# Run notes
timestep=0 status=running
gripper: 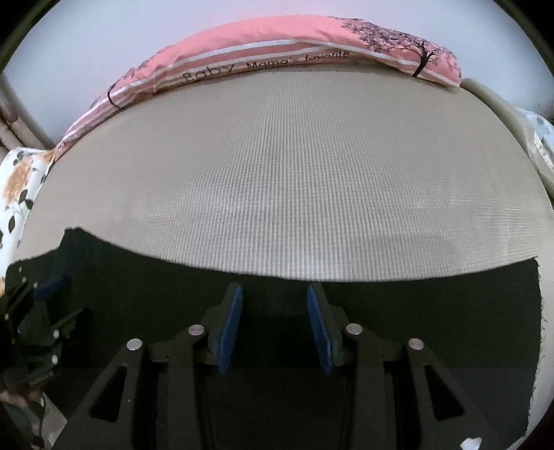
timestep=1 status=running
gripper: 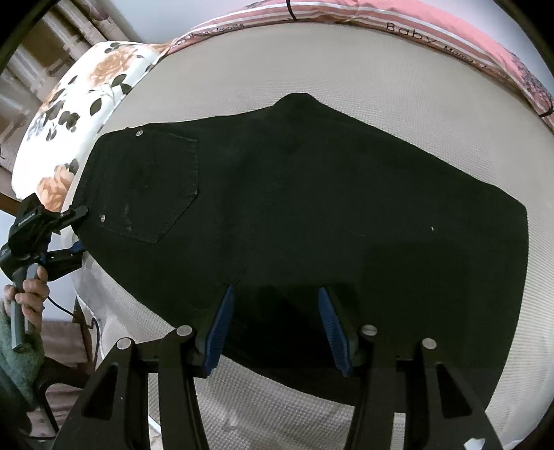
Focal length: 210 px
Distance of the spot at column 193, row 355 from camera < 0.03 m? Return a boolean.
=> False
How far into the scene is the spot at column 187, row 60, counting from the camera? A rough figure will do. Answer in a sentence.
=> The spot at column 187, row 60 has a depth from the camera of 0.33 m.
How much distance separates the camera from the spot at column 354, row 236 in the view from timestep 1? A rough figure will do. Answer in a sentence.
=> Measured from the camera, the spot at column 354, row 236 in the view from timestep 1 is 0.15 m away.
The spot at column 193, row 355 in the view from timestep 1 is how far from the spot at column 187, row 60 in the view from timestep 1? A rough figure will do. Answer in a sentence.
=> The spot at column 193, row 355 in the view from timestep 1 lies at a distance from the spot at column 187, row 60 in the view from timestep 1 of about 0.53 m.
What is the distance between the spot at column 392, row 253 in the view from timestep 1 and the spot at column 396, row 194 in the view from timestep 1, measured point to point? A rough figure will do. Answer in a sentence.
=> Between the spot at column 392, row 253 in the view from timestep 1 and the spot at column 396, row 194 in the view from timestep 1, the distance is 0.05 m.
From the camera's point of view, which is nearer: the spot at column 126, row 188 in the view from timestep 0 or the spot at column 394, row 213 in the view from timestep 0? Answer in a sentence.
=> Depth-wise, of the spot at column 126, row 188 in the view from timestep 0 and the spot at column 394, row 213 in the view from timestep 0, the nearer is the spot at column 394, row 213 in the view from timestep 0.
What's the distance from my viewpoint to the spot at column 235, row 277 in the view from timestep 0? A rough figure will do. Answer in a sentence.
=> Relative to the camera, the spot at column 235, row 277 in the view from timestep 0 sits at a depth of 0.13 m.
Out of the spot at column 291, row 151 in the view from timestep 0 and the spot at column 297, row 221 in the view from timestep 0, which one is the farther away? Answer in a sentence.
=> Depth comparison of the spot at column 291, row 151 in the view from timestep 0 and the spot at column 297, row 221 in the view from timestep 0: the farther is the spot at column 291, row 151 in the view from timestep 0.
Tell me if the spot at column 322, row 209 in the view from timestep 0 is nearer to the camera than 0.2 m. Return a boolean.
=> True
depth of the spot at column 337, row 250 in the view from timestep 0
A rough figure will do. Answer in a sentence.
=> The depth of the spot at column 337, row 250 in the view from timestep 0 is 0.14 m.
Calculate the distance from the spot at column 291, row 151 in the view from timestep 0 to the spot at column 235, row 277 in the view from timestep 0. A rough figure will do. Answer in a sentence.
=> The vector from the spot at column 291, row 151 in the view from timestep 0 to the spot at column 235, row 277 in the view from timestep 0 has a length of 0.12 m.
